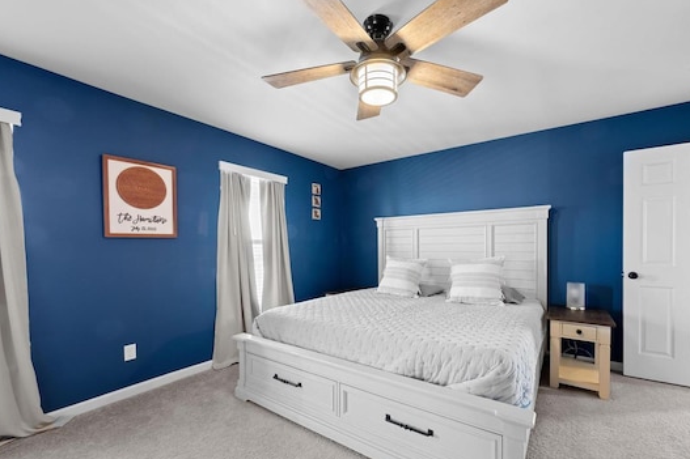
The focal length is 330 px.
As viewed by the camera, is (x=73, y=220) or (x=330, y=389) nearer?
(x=330, y=389)

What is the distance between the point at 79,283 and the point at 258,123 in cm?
197

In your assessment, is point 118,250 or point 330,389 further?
point 118,250

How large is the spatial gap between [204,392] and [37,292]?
1381 millimetres

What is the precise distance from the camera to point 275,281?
3.92 metres

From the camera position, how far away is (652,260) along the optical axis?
8.76 ft

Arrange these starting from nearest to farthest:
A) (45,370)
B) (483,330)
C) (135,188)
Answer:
(483,330)
(45,370)
(135,188)

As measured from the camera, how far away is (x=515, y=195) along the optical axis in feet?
11.6

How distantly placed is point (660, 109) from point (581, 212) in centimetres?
109

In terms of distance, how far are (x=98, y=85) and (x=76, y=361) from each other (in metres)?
2.07

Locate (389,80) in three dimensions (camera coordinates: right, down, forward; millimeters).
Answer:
(235, -758, 1664)

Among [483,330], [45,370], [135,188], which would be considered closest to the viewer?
[483,330]

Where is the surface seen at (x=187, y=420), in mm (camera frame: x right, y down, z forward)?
(-1095, 1352, 2398)

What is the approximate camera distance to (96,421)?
243 centimetres

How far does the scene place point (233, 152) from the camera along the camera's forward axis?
3662 millimetres

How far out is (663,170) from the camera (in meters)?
2.63

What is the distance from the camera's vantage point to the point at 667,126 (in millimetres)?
2734

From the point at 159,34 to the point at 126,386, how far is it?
8.63 ft

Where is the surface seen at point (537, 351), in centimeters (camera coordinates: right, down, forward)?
(137, 86, 221)

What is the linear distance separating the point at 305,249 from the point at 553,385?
314 cm

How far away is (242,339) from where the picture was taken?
8.76 ft

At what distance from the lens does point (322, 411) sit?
2.16m
